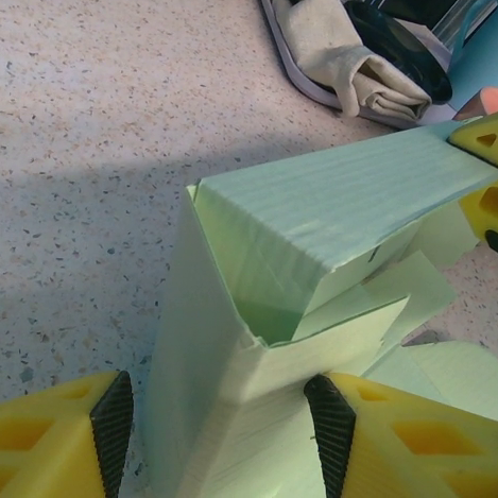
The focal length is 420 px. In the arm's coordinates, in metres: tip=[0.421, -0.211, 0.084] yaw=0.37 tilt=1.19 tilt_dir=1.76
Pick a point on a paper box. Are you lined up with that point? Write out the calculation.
Paper box: pixel (303, 275)
Where the gripper would land, going straight down: (222, 394)
Error right in the image ≈ 0.003 m
Error up in the image ≈ 0.014 m
Image right, in the arm's axes = (cos(yaw), sin(yaw)) = (cos(0.37), sin(0.37)) = (0.932, 0.362)
Image up, in the arm's axes = (-sin(yaw), cos(yaw)) = (-0.362, 0.932)
Move = error right · image right + error up · image up = 0.003 · (0.932, 0.362) + 0.014 · (-0.362, 0.932) = (-0.002, 0.014) m
New position = tip + move = (0.421, -0.211) + (-0.002, 0.014) = (0.419, -0.197) m
Length of the move = √((-0.002)² + 0.014²) = 0.014 m
Lined up (within 0.02 m)? 0.014 < 0.02, so yes
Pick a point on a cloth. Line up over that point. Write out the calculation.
Cloth: pixel (328, 51)
Where the gripper would land, going straight down: (222, 394)
Error right in the image ≈ 0.105 m
Error up in the image ≈ 0.297 m
Image right, in the arm's axes = (cos(yaw), sin(yaw)) = (cos(0.37), sin(0.37)) = (0.932, 0.362)
Image up, in the arm's axes = (-sin(yaw), cos(yaw)) = (-0.362, 0.932)
Move = error right · image right + error up · image up = 0.105 · (0.932, 0.362) + 0.297 · (-0.362, 0.932) = (-0.010, 0.315) m
New position = tip + move = (0.421, -0.211) + (-0.010, 0.315) = (0.411, 0.104) m
Length of the move = √((-0.010)² + 0.315²) = 0.315 m
Lined up already (within 0.02 m)? 0.315 ≥ 0.02, so no
